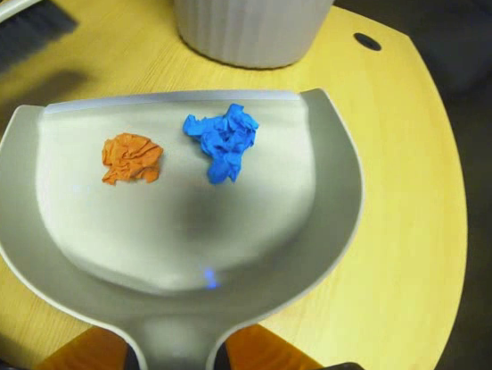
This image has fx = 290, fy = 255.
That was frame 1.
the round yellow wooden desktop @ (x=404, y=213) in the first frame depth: 8.9 inches
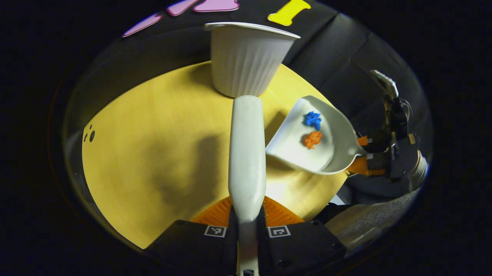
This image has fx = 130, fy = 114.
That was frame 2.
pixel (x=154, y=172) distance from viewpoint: 7.4 inches
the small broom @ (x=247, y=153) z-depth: 4.1 inches
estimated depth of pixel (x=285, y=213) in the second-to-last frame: 6.8 inches
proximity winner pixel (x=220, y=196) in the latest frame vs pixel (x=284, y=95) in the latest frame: pixel (x=220, y=196) in the latest frame
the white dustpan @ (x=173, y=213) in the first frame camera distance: 6.5 inches
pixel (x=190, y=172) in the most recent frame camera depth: 7.9 inches
